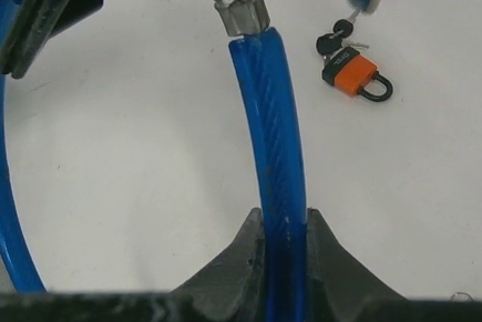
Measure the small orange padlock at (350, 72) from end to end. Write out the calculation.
Real span ≈ 7.1 cm
Edges: (332, 58), (385, 100)
Span in pixels = √((385 - 332)² + (100 - 58)²) = 68 px
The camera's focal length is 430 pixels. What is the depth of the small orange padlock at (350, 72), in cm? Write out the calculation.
Distance = focal length × real span / span in pixels = 430 × 7.1 / 68 = 44.9 cm
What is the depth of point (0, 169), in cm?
20.8
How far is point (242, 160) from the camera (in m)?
0.442
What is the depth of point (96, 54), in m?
0.552
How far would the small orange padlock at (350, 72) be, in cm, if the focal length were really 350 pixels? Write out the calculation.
Distance = focal length × real span / span in pixels = 350 × 7.1 / 68 = 36.5 cm
